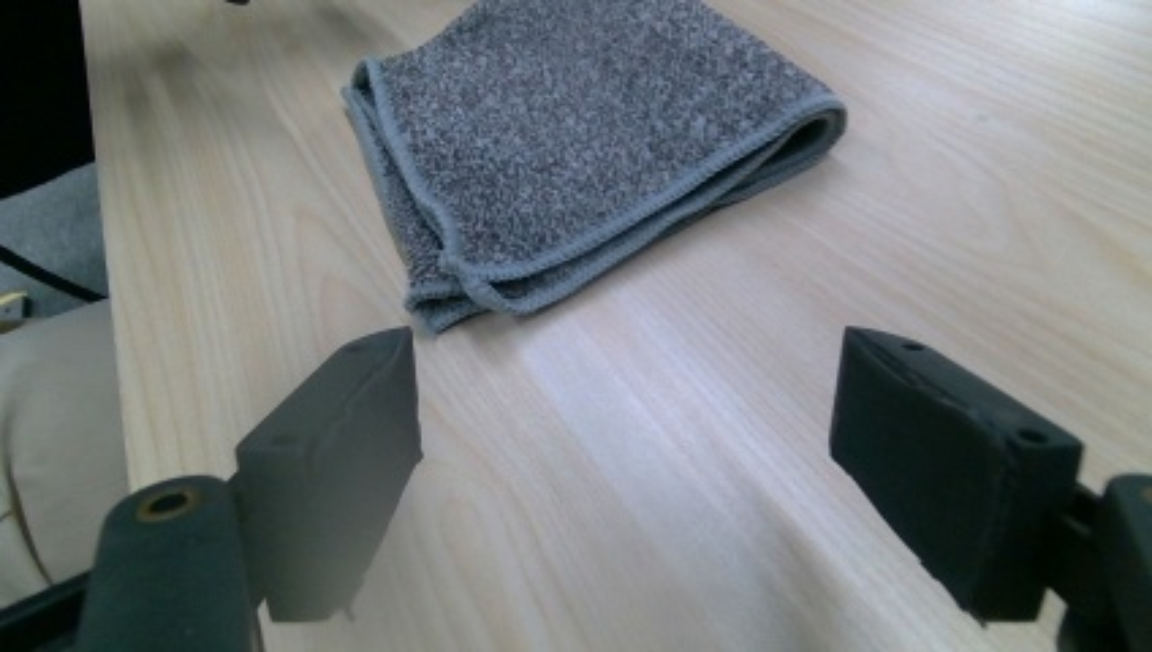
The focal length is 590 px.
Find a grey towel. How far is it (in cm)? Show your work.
Position in the image: (582, 120)
Edge pixels: (389, 218), (743, 33)
Span in the image = √((743 − 389)² + (218 − 33)²) = 399 px
Actual span ≈ 13.3 cm
Distance = focal length × actual span ÷ span in the image = 590 × 13.3 ÷ 399 = 19.7 cm
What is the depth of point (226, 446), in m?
0.16
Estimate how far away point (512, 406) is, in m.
0.16
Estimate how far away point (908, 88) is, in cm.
21.0
